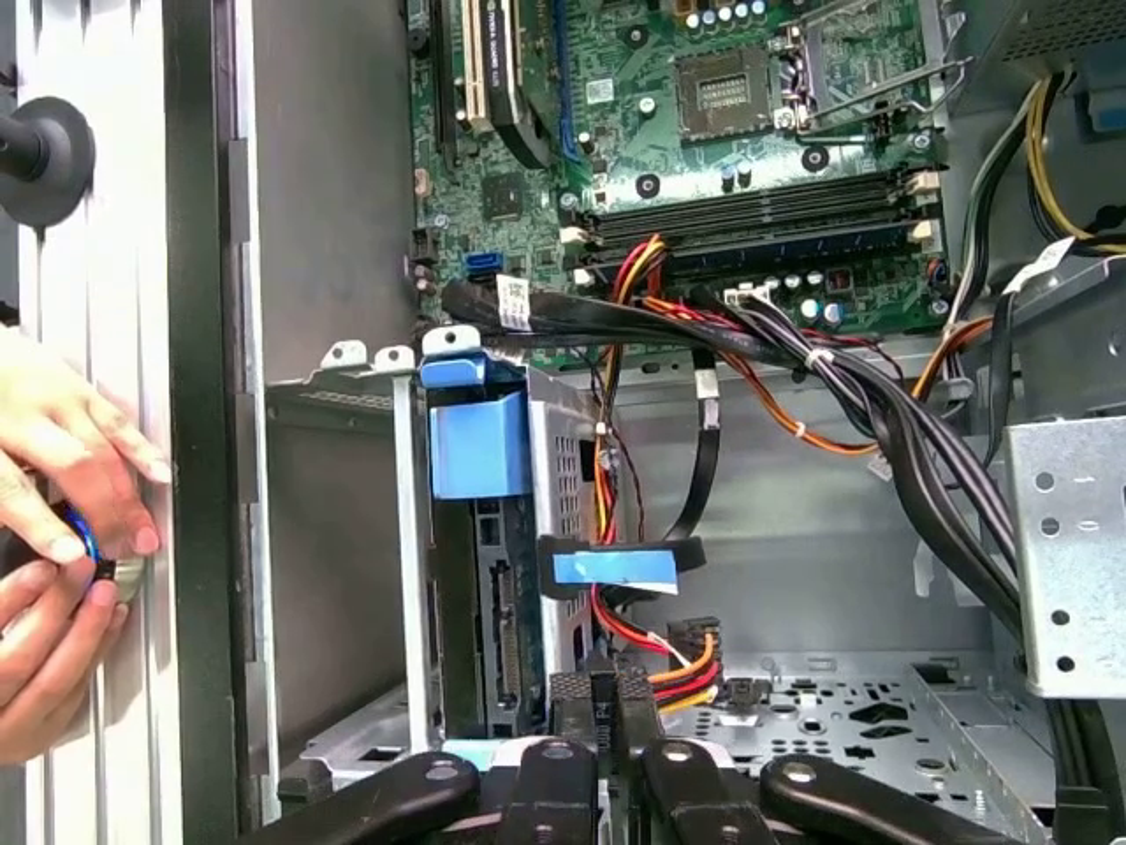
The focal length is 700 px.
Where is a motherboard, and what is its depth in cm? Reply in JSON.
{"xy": [760, 132], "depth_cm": 31.5}
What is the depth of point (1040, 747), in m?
0.223
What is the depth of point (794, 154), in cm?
31.1
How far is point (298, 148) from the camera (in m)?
0.259
